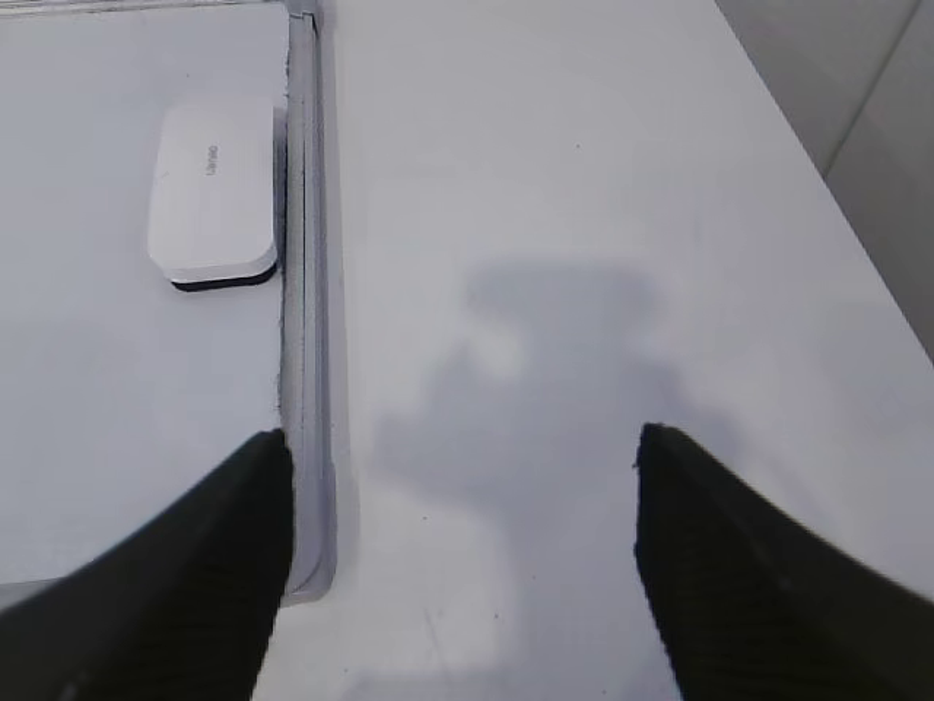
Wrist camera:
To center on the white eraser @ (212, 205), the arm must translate left.
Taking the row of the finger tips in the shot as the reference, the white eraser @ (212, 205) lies above it.
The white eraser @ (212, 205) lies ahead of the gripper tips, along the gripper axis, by 0.270 m.
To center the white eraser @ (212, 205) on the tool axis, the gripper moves 0.125 m left and 0.025 m down.
